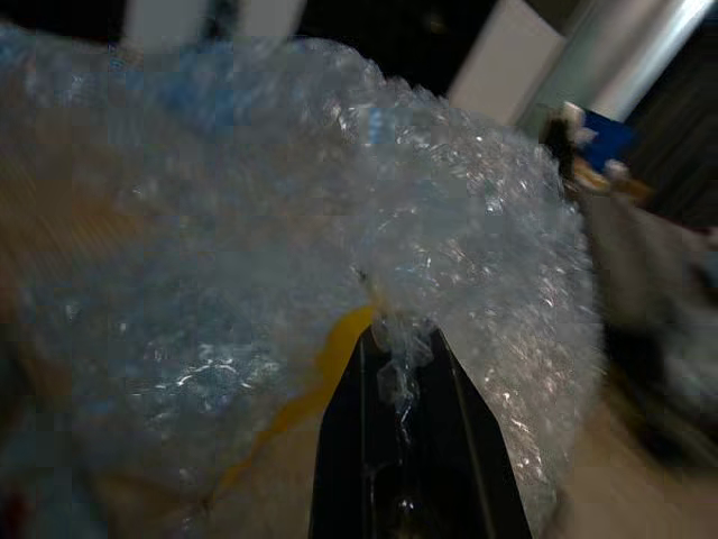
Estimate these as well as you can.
### I'd like the distance from the camera to the spot at pixel [212, 384]. In inches, please.
4.4 inches

### Find the depth of the spot at pixel [440, 416]. In inches, please.
2.9 inches

### Less than 2.3 inches from the camera: is that where the spot at pixel [485, 262] is? Yes or no?
no

### How far is the spot at pixel [171, 395] from me, looking through this camera (inches)?
4.4 inches

### How far off is the spot at pixel [477, 226] from whoever took this picture (inches)?
5.2 inches

### Depth reading at the spot at pixel [490, 355] (inches)?
4.7 inches

